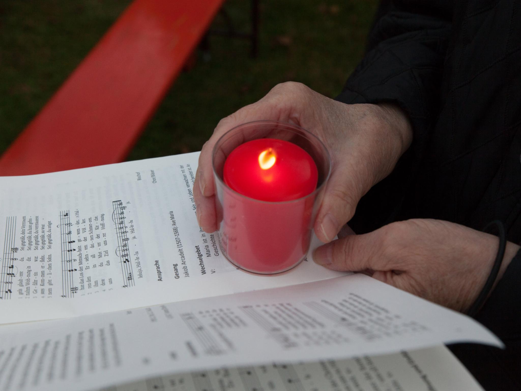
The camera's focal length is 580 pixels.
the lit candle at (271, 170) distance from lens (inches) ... 11.9
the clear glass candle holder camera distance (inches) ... 11.6
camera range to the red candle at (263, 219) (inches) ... 11.6
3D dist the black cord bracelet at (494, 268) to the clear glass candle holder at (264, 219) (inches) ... 4.9
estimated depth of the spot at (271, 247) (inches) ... 12.3
